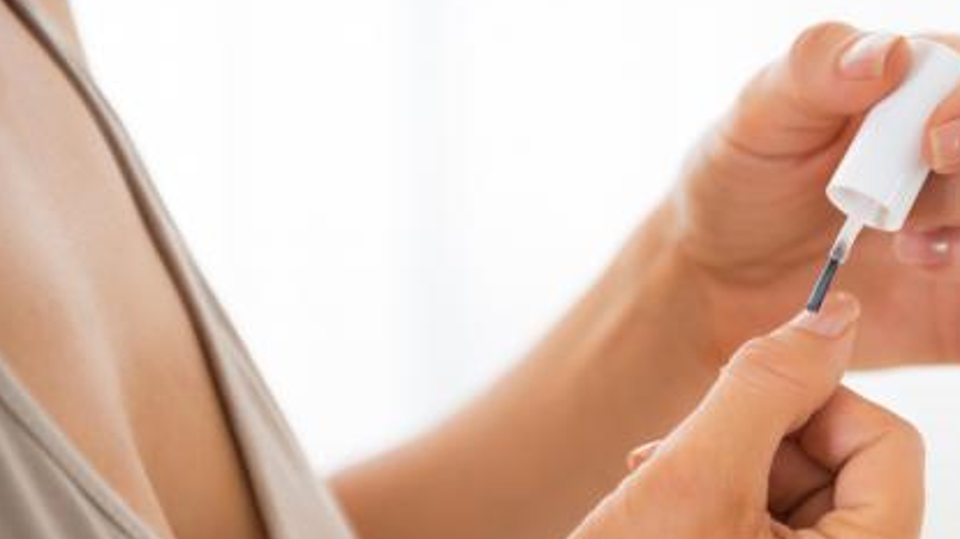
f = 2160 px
Could you check which is nearer to the camera, the surface at 662,225 or the nail polish brush?

The nail polish brush

Verify: the surface at 114,292 has smaller depth from the camera than the surface at 468,433. Return a boolean.

True

How far away does the surface at 21,445 sit from the point where this was shot, in mm?

379 mm

Estimate the distance that separates the surface at 662,225 and the nail polish brush at 889,156. [mm]

115 mm

